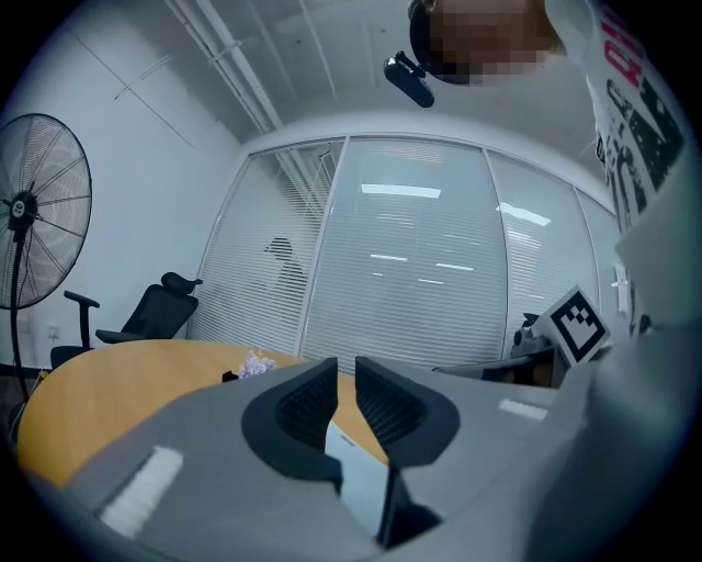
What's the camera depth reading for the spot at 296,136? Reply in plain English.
Looks like 1.26 m.

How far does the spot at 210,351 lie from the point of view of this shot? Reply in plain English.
0.54 m or so.

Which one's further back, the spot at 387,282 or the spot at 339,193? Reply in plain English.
The spot at 339,193, it's more distant.

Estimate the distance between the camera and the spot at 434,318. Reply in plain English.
The spot at 434,318 sits about 0.76 m away.

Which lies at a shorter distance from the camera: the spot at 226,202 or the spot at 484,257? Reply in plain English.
the spot at 484,257

